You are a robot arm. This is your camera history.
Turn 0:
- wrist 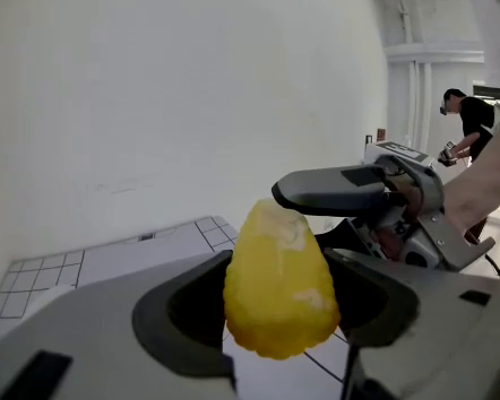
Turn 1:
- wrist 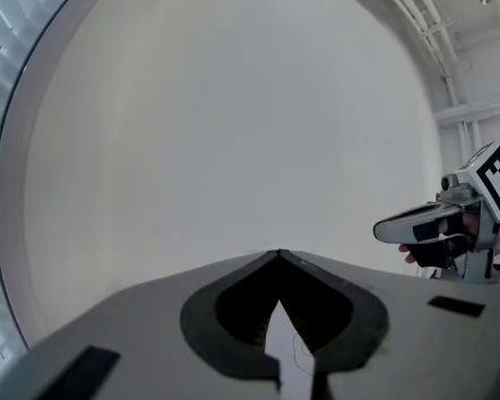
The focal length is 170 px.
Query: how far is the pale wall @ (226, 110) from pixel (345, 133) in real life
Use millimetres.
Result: 482 mm
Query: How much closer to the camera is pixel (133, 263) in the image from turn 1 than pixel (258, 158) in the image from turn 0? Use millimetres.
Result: 192 mm
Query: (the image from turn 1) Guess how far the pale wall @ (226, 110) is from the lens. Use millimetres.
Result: 424 mm
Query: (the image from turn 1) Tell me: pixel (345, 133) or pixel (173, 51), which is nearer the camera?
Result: pixel (173, 51)
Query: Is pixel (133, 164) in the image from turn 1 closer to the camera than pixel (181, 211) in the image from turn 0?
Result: yes
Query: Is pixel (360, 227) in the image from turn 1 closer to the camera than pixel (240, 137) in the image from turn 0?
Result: no
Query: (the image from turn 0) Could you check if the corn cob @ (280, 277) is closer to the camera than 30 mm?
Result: no
